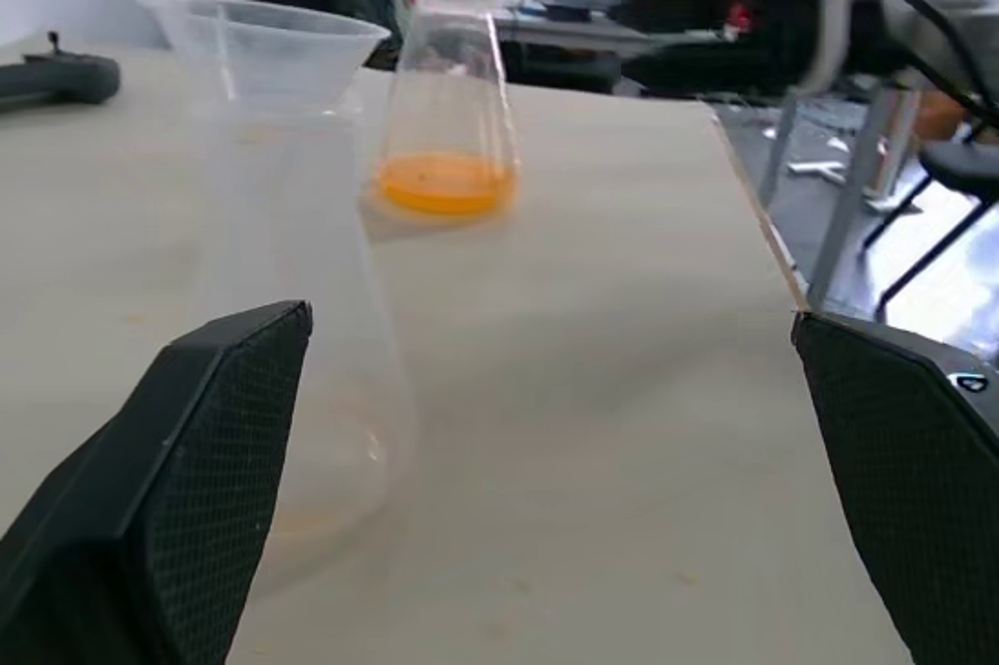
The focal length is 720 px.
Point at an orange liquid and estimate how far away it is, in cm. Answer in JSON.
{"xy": [444, 183], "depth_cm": 43.7}
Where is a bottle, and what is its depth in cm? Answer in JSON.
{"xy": [441, 90], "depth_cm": 41.3}
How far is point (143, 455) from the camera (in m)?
0.062
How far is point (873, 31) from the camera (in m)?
0.364
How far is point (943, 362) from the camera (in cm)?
7.5
